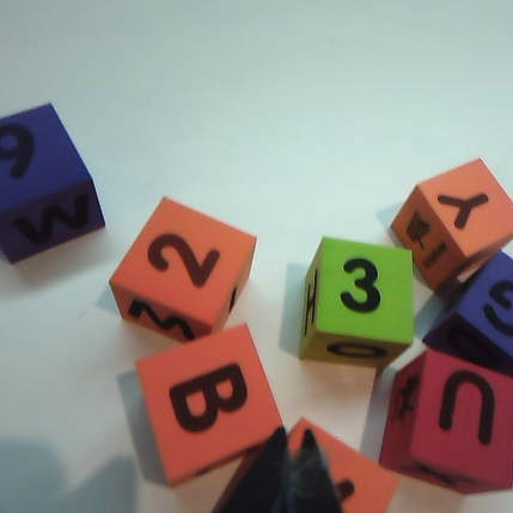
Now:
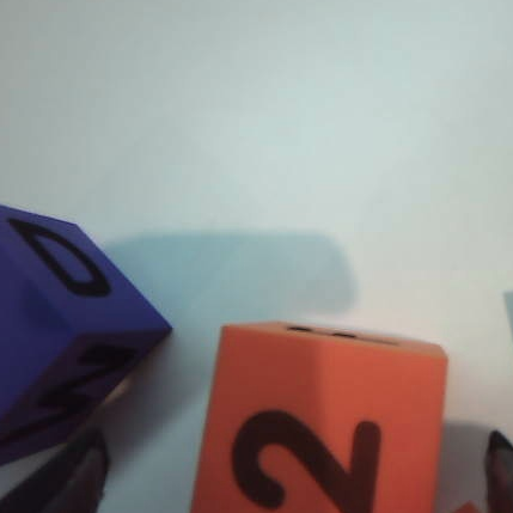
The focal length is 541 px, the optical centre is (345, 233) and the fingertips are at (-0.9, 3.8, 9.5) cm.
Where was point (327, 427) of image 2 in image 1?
[196, 245]
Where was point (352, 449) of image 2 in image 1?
[205, 257]
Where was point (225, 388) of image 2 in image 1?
[153, 222]
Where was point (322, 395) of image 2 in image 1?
[198, 234]
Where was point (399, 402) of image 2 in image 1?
[231, 247]
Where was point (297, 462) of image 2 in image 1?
[178, 255]
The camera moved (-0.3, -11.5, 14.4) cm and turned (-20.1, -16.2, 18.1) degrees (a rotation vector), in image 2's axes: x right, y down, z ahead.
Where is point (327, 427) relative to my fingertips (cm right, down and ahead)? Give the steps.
In image 1: (196, 245)
Lens distortion: small
With the camera's turn undone = (196, 245) rotated by (20.1, 16.2, -18.1) degrees = (329, 77)
Shift in y = 77 − 427 = -350 px
Pixels from centre = 77 − 233 = -156 px
Depth = (focal length × move down − pixels from centre × move ahead) / shift = (541 × (-11.5) − (-156) × 14.4) / (-350) = (-6221.5 − (-2246.4)) / (-350) = -3975.1 / (-350) = 11.4 cm
Right of the camera = (x − centre x) × depth / focal length = (327 − 345) × 11.4 / 541 = -0.4 cm
Down from the camera = (y − centre y) × depth / focal length = (427 − 233) × 11.4 / 541 = 4.1 cm
Offset = (right, down, depth) − fingertips = (-0.4, 4.1, 11.4) − (-0.9, 3.8, 9.5) = (0.5, 0.3, 1.9) cm
Would closing now pinch that exact spot? maybe
